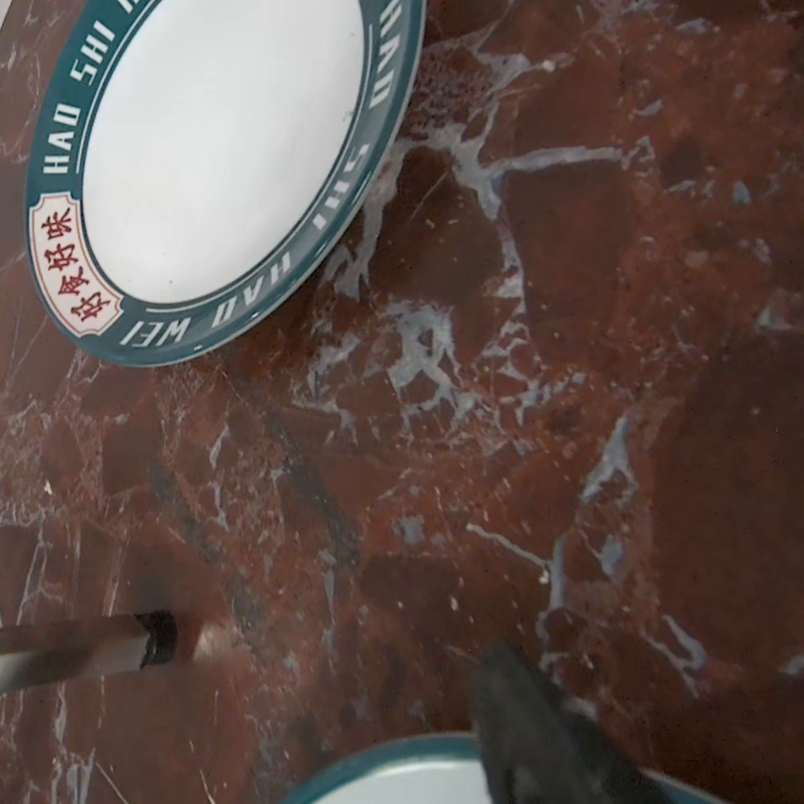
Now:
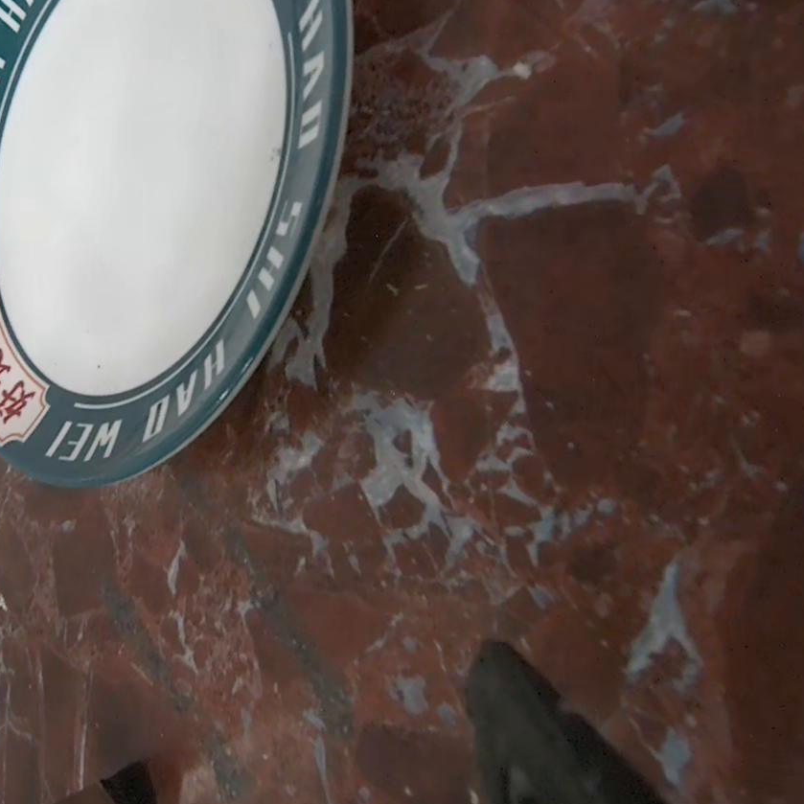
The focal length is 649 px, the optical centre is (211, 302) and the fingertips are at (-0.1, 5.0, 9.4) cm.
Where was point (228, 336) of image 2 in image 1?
[294, 248]
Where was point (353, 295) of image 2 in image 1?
[397, 228]
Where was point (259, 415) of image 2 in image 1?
[307, 322]
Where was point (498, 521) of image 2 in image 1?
[495, 394]
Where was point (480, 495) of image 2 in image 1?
[483, 375]
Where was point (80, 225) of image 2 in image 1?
[166, 169]
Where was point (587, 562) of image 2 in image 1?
[560, 419]
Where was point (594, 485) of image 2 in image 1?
[571, 363]
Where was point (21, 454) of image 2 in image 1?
[97, 343]
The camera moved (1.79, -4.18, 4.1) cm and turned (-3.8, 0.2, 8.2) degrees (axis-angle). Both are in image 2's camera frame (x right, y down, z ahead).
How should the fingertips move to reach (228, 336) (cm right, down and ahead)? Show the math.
In image 1: (294, 248)
Lens distortion: small
Without the rotation = (294, 248) rotated by (3.8, -0.2, -8.2) degrees = (281, 193)
Parallax in y = 193 - 336 = -143 px
Pixels from centre = 193 - 302 = -109 px
Depth = (focal length * move down - pixels from centre * move ahead) / parallax = (649 * (-4.18) - (-109) * 4.1) / (-143) = (-2712.82 - (-446.9)) / (-143) = -2265.92 / (-143) = 15.8 cm
Right of the camera = (x - centre x) * depth / focal length = (228 - 211) * 15.8 / 649 = 0.4 cm
Down from the camera = (y - centre y) * depth / focal length = (336 - 302) * 15.8 / 649 = 0.8 cm
From the fingertips = (right, down, depth) - fingertips = (0.4, 0.8, 15.8) - (-0.1, 5.0, 9.4) = (0.5, -4.2, 6.4) cm
Between the fingers? no
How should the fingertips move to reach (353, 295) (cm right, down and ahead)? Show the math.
In image 1: (397, 228)
Lens distortion: small
Without the rotation = (397, 228) rotated by (3.8, -0.2, -8.2) degrees = (381, 158)
Parallax in y = 158 - 295 = -137 px
Pixels from centre = 158 - 302 = -144 px
Depth = (focal length * move down - pixels from centre * move ahead) / parallax = (649 * (-4.18) - (-144) * 4.1) / (-137) = (-2712.82 - (-590.4)) / (-137) = -2122.42 / (-137) = 15.5 cm
Right of the camera = (x - centre x) * depth / focal length = (353 - 211) * 15.5 / 649 = 3.4 cm
Down from the camera = (y - centre y) * depth / focal length = (295 - 302) * 15.5 / 649 = -0.2 cm
From the fingertips = (right, down, depth) - fingertips = (3.4, -0.2, 15.5) - (-0.1, 5.0, 9.4) = (3.5, -5.2, 6.1) cm
Between the fingers? no
